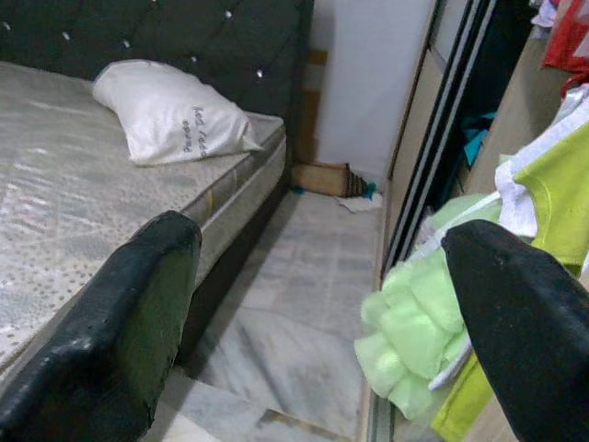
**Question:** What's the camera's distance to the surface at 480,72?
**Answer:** About 0.893 meters

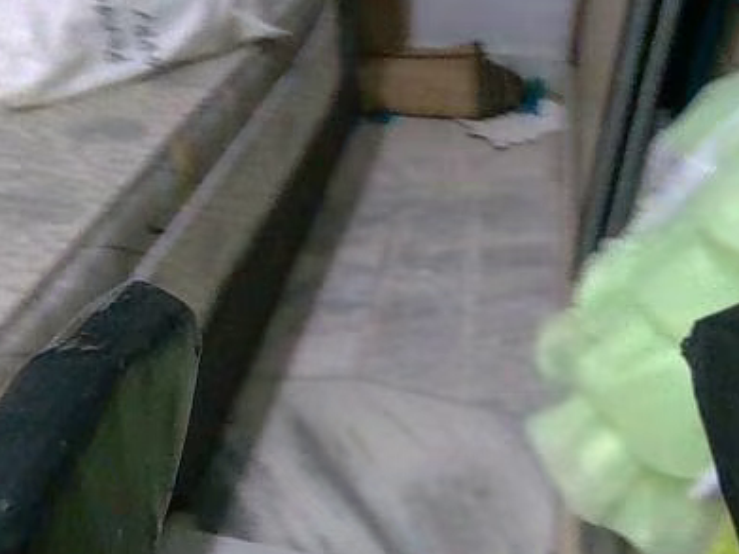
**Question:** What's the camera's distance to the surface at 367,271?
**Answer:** About 1.295 meters

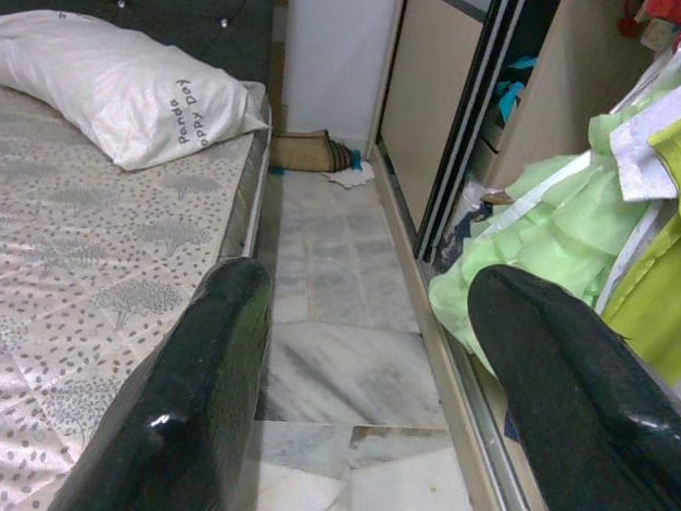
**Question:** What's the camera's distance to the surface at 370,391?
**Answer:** About 1.004 meters

